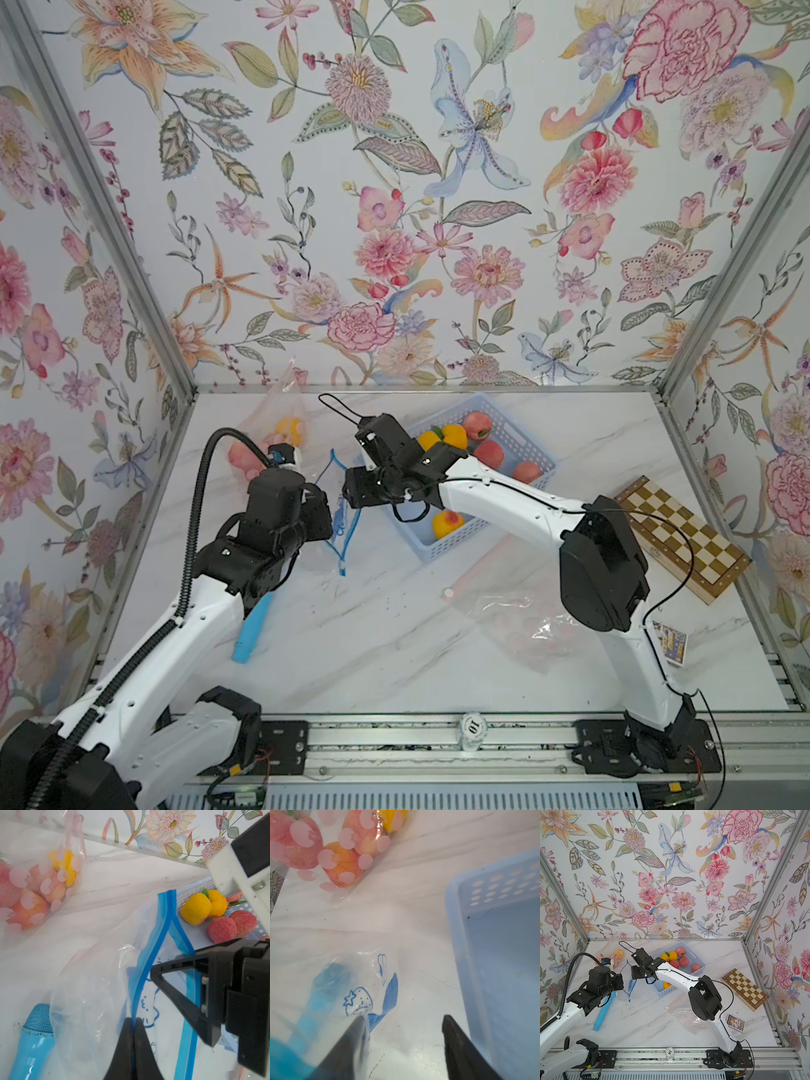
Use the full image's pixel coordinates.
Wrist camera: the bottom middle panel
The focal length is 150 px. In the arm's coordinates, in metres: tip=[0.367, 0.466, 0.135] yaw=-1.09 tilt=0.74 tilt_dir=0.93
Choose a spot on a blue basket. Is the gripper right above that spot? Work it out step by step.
Blue basket: at (496, 880)
Where the gripper would land: (435, 997)
Error right in the picture ≈ 0.067 m
Error up in the picture ≈ 0.102 m
Picture right, in the arm's axes = (cos(yaw), sin(yaw)) = (cos(-1.09), sin(-1.09)) = (0.462, -0.887)
Picture up, in the arm's axes = (-sin(yaw), cos(yaw)) = (0.887, 0.462)
Move = error right × picture right + error up × picture up = 0.067 × (0.462, -0.887) + 0.102 × (0.887, 0.462) = (0.121, -0.012) m
Goal = tip + move = (0.367, 0.466) + (0.121, -0.012) = (0.488, 0.454) m
Length of the move = √(0.121² + (-0.012)²) = 0.122 m
Lined up (within 0.02 m)? 0.122 ≥ 0.02, so no
